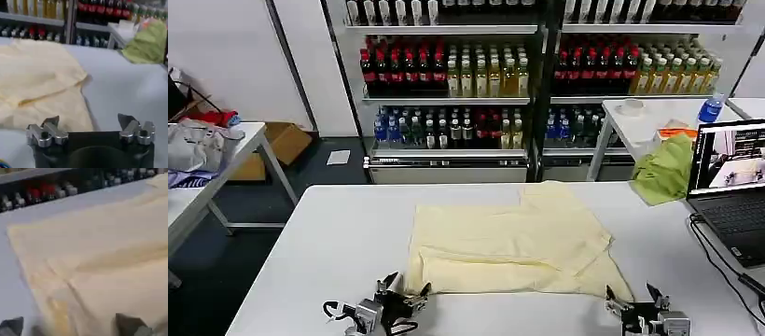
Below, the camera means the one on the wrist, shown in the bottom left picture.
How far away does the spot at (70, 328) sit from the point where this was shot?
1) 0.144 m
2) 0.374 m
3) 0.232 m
3) 0.232 m
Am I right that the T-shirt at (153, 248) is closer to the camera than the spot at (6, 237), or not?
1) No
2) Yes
2) Yes
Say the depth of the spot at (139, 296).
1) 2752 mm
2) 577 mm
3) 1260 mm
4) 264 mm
4) 264 mm
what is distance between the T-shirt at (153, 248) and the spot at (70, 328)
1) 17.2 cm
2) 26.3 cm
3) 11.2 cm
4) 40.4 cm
1) 17.2 cm
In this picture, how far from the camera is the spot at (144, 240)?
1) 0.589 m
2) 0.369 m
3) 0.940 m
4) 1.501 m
2) 0.369 m
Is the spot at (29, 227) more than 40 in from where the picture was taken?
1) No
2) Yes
1) No
